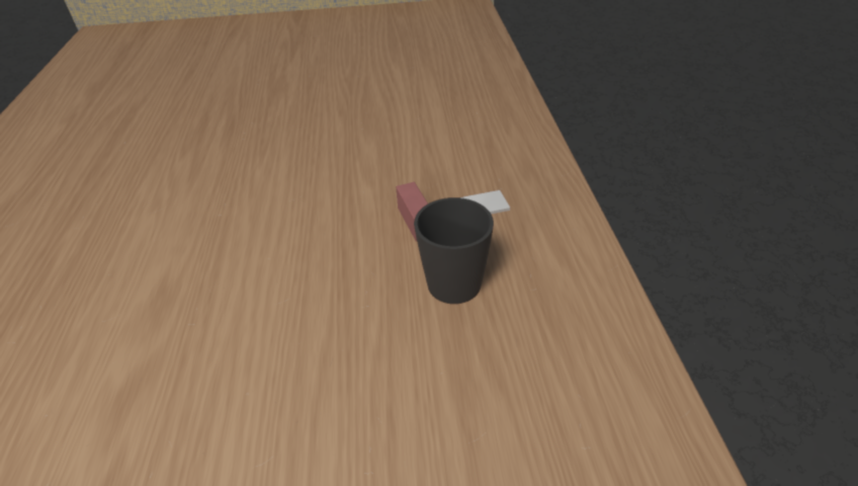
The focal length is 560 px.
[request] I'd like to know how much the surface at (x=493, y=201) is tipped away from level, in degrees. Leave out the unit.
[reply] 0
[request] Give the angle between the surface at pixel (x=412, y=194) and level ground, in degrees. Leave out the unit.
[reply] 0
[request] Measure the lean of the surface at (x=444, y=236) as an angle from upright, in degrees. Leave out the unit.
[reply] 7
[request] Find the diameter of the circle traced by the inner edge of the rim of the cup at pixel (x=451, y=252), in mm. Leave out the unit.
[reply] 66
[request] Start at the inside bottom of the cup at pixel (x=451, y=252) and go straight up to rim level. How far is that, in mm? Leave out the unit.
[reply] 79
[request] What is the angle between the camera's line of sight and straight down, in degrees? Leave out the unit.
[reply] 48
